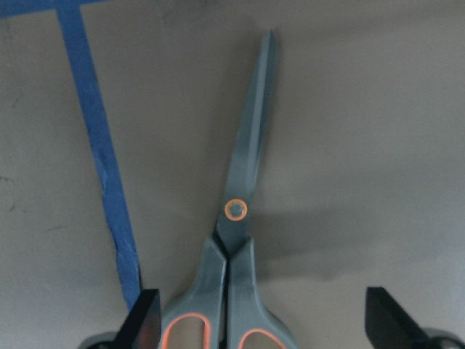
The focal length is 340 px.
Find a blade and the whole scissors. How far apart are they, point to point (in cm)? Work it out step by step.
Blade: pixel (241, 179), depth ≈ 16.1 cm
Whole scissors: pixel (225, 281), depth ≈ 17.0 cm
Difference in the image plane ≈ 5.2 cm
Depth difference = 17.0 − 16.1 = 0.9 cm
Distance = √(difference in the image plane² + depth difference²) = √(5.2² + 0.9²) = 5.3 cm
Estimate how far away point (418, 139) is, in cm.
16.8
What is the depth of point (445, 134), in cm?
16.8
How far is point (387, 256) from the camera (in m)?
0.179
